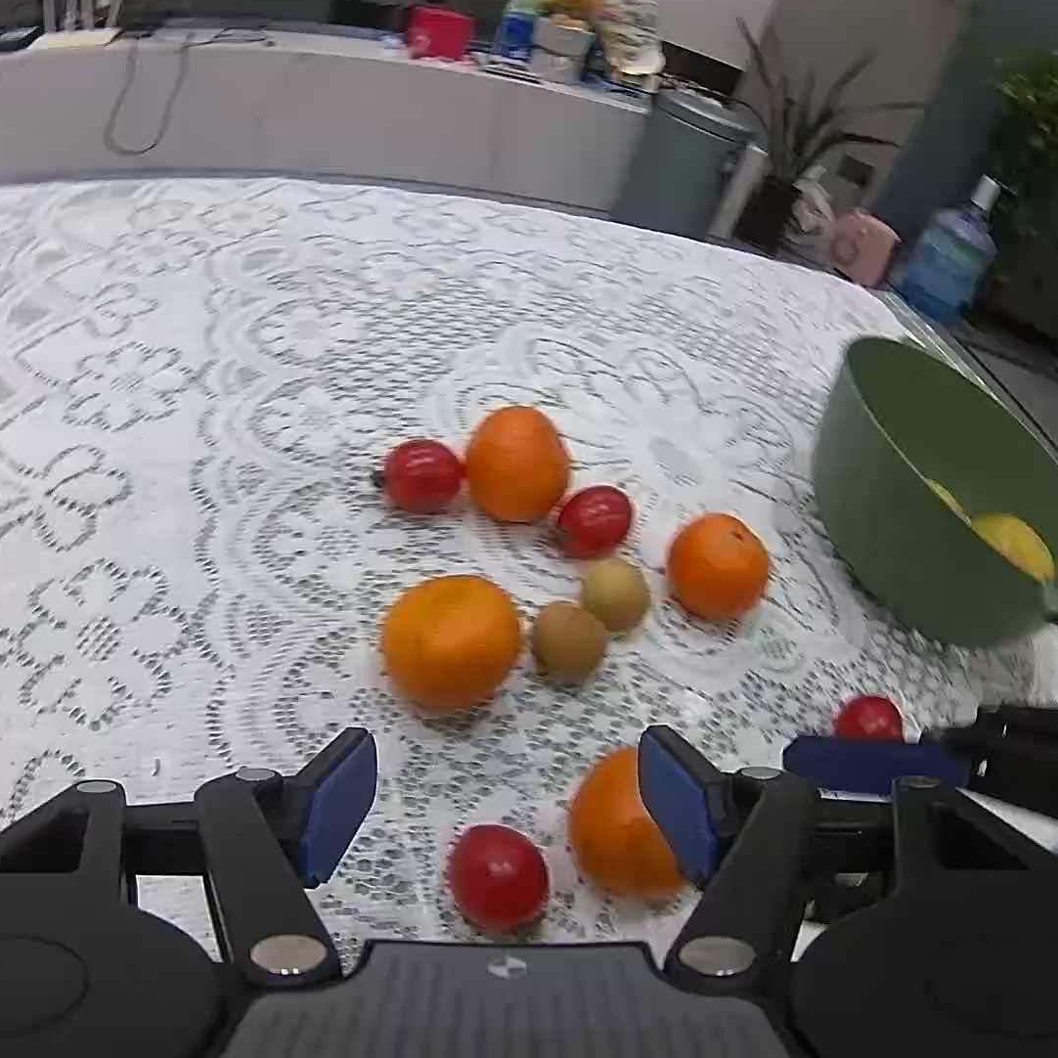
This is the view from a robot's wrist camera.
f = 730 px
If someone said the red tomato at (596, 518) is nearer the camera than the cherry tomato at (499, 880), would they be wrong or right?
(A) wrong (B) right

(A) wrong

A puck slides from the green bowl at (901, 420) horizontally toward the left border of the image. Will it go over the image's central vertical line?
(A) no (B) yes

(B) yes

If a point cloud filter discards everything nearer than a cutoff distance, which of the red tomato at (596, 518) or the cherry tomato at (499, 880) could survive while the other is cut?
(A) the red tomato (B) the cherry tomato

(A) the red tomato

